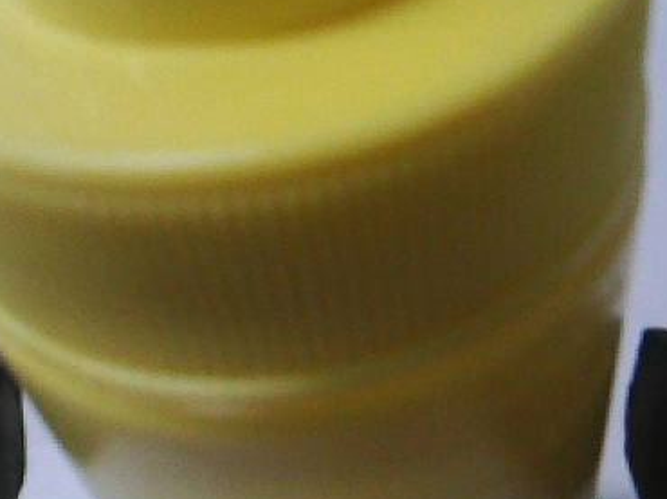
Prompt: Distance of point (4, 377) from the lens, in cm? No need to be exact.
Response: 11 cm

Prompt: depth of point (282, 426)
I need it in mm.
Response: 70 mm

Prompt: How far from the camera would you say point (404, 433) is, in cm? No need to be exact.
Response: 8 cm

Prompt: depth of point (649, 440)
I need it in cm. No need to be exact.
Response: 11 cm

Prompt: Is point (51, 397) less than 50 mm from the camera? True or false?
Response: false

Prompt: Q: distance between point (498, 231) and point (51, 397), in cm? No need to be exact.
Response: 4 cm

